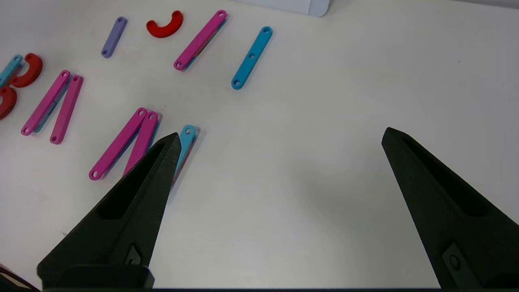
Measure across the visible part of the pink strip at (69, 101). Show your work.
Actual span ≈ 12.7 cm
Edges: (54, 144), (78, 76)
Span in pixels = √((78 − 54)² + (144 − 76)²) = 72 px
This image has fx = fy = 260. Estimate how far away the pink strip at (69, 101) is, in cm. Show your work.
Depth = focal length × actual span ÷ span in pixels = 260 × 12.7 ÷ 72 = 45.9 cm
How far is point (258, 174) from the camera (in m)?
0.35
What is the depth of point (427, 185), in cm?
9.2
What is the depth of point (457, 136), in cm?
32.4
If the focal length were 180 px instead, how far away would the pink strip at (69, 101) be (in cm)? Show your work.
Depth = focal length × actual span ÷ span in pixels = 180 × 12.7 ÷ 72 = 31.8 cm
